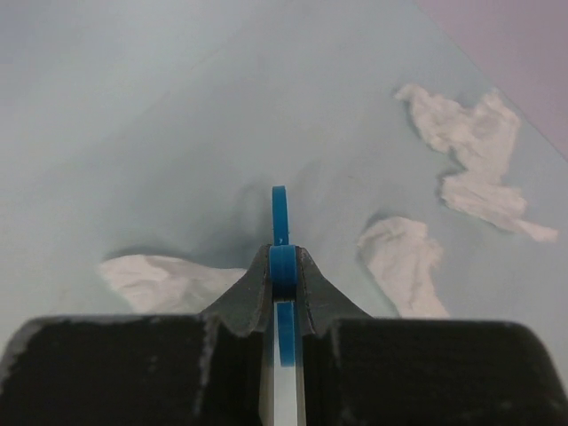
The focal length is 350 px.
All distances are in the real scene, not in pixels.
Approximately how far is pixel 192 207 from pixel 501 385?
229 mm

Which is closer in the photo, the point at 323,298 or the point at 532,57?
the point at 323,298

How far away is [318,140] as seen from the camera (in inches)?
11.48

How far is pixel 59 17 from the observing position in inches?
9.86

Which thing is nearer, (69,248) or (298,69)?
(69,248)

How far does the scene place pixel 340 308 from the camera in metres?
0.083

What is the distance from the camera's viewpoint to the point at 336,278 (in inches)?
10.29

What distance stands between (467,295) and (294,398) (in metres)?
0.173

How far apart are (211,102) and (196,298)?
14.9 cm

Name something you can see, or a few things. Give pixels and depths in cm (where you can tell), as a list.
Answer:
- table (177, 107): 26.0 cm
- thin blue tool handle (280, 213)

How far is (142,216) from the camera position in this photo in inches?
9.04

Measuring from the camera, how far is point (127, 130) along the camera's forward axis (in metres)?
0.243

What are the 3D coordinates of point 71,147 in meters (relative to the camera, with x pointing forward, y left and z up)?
(0.227, 0.143, 0.045)

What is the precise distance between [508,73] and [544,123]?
71 mm

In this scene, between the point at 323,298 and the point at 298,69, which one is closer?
the point at 323,298

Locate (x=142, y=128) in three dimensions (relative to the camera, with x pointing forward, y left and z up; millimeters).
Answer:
(247, 104, 62)

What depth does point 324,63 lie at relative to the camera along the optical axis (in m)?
0.319

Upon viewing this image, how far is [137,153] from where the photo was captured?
0.241 meters
